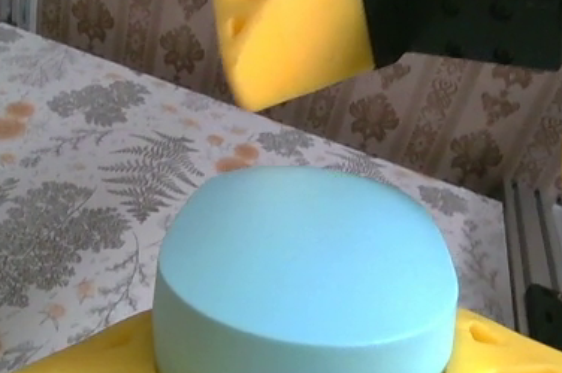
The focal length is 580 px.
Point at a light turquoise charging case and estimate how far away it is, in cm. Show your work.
Position in the image: (307, 285)
Endpoints: (154, 327), (453, 327)
Span in pixels = 453 - 154 = 299 px
True span ≈ 3.5 cm
Depth = focal length · true span / span in pixels = 580 · 3.5 / 299 = 6.8 cm
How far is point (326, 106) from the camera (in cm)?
79.1
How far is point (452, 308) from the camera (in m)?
0.067
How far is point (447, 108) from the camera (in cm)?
74.5
